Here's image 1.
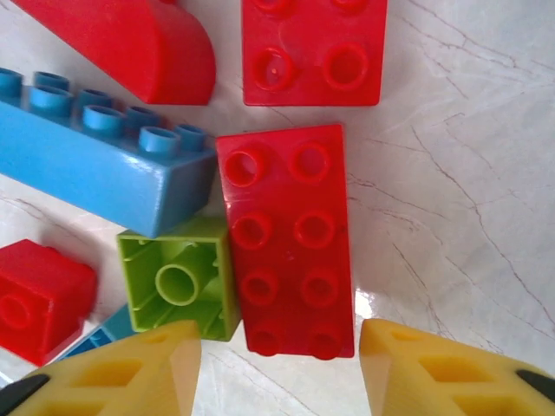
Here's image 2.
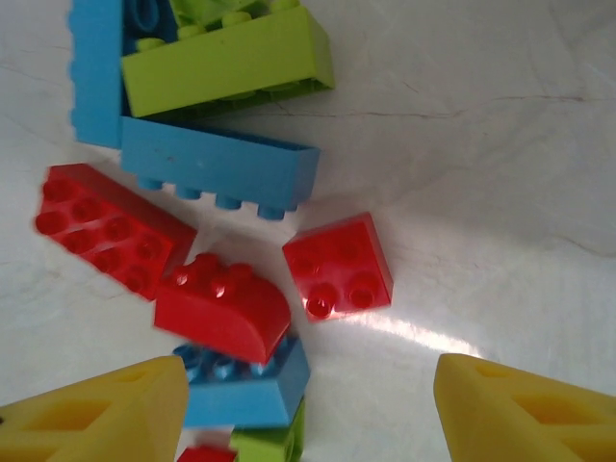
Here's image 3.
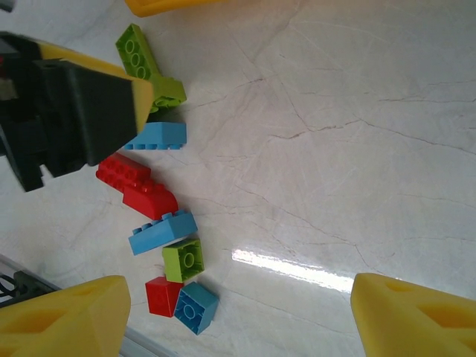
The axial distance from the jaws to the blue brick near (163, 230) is 14.7 cm.
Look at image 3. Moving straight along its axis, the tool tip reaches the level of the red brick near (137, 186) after 18.5 cm.
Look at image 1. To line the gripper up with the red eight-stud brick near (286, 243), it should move 0.2 cm right and 2.5 cm up.
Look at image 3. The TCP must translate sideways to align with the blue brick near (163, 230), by 6.6 cm left.
